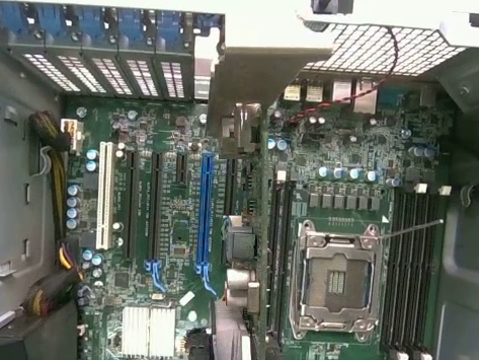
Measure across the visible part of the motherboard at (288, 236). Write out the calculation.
Real size ≈ 31.7 cm
Endpoints: (67, 234), (440, 238)
Apparent size = √((440 - 67)² + (238 - 234)²) = 373 px
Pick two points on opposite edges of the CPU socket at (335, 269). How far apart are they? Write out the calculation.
Real size ≈ 8.3 cm
Endpoints: (331, 331), (338, 234)
Apparent size = √((338 - 331)² + (331 - 234)²) = 97 px
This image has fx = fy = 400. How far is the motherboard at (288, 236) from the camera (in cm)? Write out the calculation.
Distance from the camera = focal length · real size / apparent size = 400 · 31.7 / 373 = 34.0 cm
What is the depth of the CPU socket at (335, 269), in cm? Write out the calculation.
Distance from the camera = focal length · real size / apparent size = 400 · 8.3 / 97 = 34.2 cm
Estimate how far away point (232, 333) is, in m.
0.132
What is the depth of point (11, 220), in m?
0.254
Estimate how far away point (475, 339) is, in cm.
29.9
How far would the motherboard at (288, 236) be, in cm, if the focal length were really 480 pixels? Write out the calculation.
Distance from the camera = focal length · real size / apparent size = 480 · 31.7 / 373 = 40.8 cm
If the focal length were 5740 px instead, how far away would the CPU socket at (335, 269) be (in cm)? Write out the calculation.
Distance from the camera = focal length · real size / apparent size = 5740 · 8.3 / 97 = 491.2 cm
